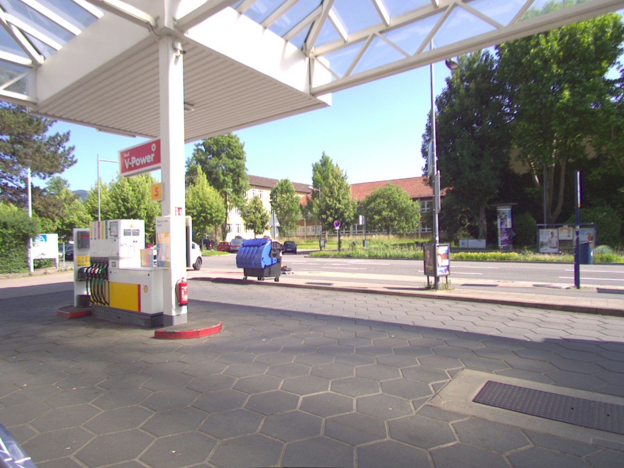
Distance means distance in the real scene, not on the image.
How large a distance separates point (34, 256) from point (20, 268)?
5.32 ft

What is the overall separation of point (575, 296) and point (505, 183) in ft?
123

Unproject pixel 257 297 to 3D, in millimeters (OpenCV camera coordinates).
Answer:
(-1471, 1645, 10350)

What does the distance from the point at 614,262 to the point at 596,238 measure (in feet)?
32.9

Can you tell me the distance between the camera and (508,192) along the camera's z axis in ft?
145

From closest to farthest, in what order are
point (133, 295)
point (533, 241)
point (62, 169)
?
1. point (133, 295)
2. point (62, 169)
3. point (533, 241)

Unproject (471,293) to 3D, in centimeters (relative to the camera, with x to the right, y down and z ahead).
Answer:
(440, 160, 1090)

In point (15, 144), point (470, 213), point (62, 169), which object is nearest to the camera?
point (15, 144)

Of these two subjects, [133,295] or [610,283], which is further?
[610,283]

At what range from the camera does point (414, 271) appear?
67.9ft

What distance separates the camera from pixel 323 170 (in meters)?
62.3

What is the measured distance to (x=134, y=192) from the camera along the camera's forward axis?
111 feet

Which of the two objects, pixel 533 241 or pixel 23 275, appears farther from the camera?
pixel 533 241

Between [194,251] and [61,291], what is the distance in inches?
363

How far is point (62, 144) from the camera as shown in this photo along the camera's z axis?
1048 inches

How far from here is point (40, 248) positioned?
2079cm

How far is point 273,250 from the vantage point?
13.3 meters

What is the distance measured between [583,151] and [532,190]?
6.26 metres

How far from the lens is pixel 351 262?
27270 mm

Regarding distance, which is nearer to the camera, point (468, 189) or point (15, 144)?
point (15, 144)

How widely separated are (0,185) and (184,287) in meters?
30.0

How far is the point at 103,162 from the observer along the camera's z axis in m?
26.2

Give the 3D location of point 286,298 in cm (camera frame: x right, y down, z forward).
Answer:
(-67, 162, 1007)
